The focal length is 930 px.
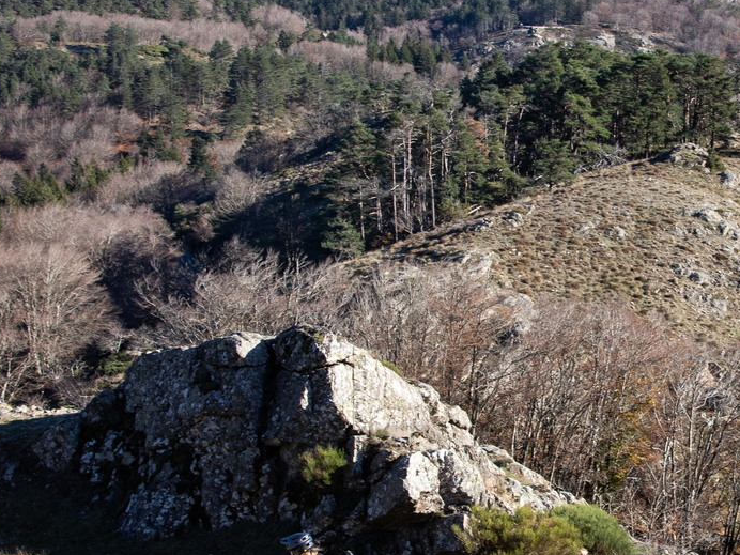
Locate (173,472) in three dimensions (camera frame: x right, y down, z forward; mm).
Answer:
(-3340, 3530, 18391)

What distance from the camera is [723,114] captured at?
6610cm

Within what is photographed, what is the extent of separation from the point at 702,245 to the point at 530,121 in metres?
24.4

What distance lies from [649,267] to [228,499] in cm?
3484

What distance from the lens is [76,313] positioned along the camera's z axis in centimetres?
5531

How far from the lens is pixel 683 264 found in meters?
48.2

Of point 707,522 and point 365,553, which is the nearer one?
point 365,553

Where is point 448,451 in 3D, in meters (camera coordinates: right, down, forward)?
(1.41, 2.97, 16.10)

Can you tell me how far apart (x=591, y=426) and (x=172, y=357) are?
13.0 meters

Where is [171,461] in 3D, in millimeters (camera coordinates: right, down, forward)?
(-3403, 3360, 18534)

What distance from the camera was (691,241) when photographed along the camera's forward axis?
5038 cm

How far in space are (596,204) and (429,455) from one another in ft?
132

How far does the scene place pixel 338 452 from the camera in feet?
54.9

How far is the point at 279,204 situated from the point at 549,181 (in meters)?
22.7

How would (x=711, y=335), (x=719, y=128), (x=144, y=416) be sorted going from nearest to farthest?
1. (x=144, y=416)
2. (x=711, y=335)
3. (x=719, y=128)

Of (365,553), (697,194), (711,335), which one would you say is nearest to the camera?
(365,553)

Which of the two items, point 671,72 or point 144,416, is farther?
point 671,72

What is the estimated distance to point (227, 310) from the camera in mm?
33956

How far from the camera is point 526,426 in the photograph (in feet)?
87.2

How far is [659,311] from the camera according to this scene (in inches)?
1728

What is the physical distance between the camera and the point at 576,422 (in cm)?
2733

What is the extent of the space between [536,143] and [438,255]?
20492 mm

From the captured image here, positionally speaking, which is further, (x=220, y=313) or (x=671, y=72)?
(x=671, y=72)
